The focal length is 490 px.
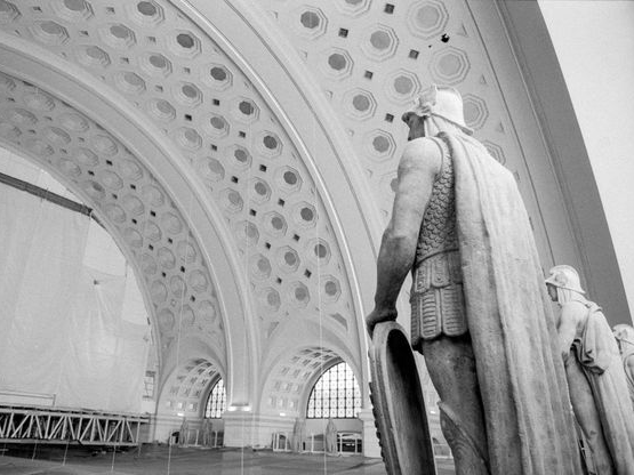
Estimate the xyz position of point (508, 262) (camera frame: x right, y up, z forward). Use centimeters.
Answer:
(72, -9, 187)

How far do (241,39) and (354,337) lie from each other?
625 cm

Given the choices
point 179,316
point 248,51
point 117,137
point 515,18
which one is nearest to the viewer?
point 515,18

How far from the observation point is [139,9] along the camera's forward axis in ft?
29.2

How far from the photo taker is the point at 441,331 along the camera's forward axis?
1.87 meters

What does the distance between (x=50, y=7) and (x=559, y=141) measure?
9126 millimetres

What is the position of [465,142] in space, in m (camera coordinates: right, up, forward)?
(0.64, 0.41, 2.16)

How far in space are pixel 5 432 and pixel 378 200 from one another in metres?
11.8

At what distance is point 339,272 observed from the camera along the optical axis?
33.7ft

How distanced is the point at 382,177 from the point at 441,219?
23.7 ft

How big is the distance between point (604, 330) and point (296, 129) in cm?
705

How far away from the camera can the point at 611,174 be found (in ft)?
19.9

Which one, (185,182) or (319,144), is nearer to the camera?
(319,144)

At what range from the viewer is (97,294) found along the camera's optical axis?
630 inches

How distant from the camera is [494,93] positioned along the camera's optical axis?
7.13 metres

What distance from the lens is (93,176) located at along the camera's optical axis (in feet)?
44.0

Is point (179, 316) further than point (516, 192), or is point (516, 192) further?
point (179, 316)

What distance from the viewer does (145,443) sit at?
15.7 m

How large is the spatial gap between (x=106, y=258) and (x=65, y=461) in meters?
9.79

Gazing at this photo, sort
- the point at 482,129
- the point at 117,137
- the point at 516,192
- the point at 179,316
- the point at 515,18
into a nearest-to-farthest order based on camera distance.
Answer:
the point at 516,192 < the point at 515,18 < the point at 482,129 < the point at 117,137 < the point at 179,316

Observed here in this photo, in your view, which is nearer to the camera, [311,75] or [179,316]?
[311,75]

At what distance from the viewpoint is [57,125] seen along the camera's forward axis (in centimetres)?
1211

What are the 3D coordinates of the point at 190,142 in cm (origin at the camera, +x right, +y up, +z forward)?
(-288, 217, 1110)
